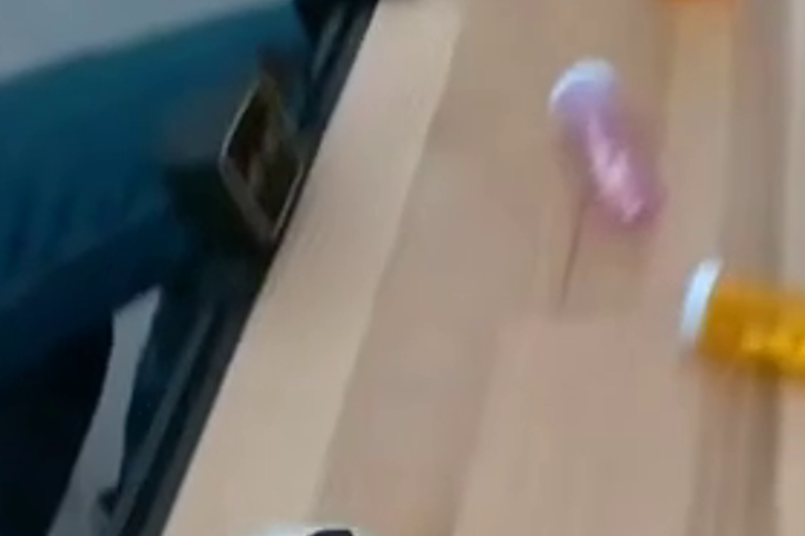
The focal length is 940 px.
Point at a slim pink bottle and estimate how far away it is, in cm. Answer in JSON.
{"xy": [584, 99], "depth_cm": 34.4}
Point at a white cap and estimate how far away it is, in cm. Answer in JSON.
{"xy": [699, 289], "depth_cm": 28.9}
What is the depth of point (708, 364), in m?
0.301
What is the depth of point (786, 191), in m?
0.337
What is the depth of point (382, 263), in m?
0.341
